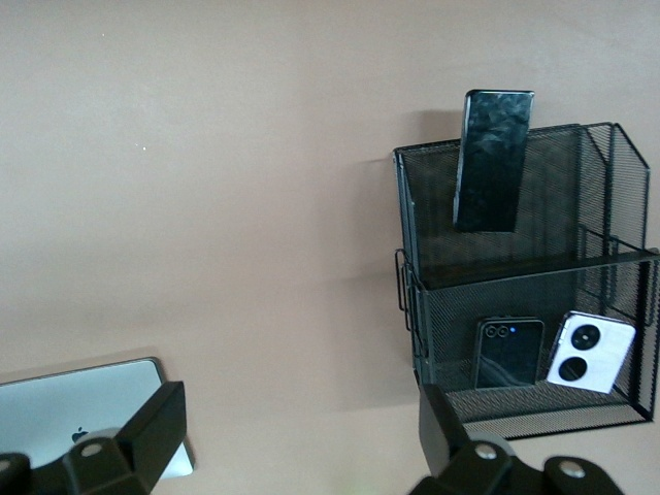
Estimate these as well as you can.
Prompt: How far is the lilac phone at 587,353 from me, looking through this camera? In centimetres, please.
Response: Maybe 44.3 centimetres.

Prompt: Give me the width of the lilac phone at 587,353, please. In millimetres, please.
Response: Looks like 77 millimetres.

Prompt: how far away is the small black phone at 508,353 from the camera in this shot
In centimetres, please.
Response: 45.9 centimetres or so.

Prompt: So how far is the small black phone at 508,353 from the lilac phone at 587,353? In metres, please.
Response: Estimated: 0.083 metres.

